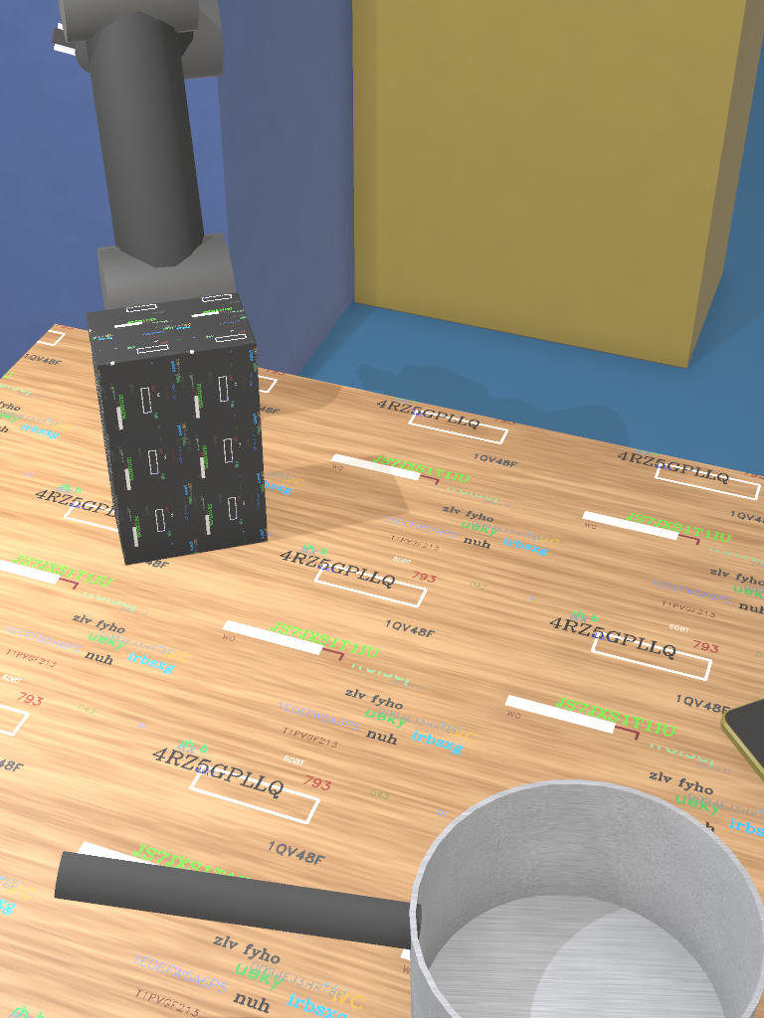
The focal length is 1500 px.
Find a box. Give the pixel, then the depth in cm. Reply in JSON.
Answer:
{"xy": [180, 425], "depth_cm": 98.3}

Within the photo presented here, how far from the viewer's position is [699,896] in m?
0.77

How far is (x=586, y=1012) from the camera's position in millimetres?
773

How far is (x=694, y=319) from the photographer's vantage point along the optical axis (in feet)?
7.49

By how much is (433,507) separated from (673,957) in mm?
401

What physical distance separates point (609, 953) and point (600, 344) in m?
1.66

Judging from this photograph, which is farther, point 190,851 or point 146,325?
point 146,325

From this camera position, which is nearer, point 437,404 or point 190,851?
point 190,851

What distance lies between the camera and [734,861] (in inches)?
28.97

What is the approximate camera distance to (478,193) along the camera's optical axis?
228.3cm

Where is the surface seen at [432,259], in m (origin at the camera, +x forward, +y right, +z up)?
(2.385, 0.080, 0.397)

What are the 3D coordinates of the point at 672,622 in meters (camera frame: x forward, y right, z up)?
(1.003, 0.195, -0.076)

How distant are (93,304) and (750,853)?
4.828 feet

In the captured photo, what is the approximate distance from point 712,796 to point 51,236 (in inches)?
56.72

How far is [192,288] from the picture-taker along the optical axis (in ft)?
3.56

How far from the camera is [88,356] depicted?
1247 millimetres

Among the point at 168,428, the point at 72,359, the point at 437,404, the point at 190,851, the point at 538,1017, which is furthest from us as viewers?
the point at 437,404

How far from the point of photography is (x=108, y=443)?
0.98 metres
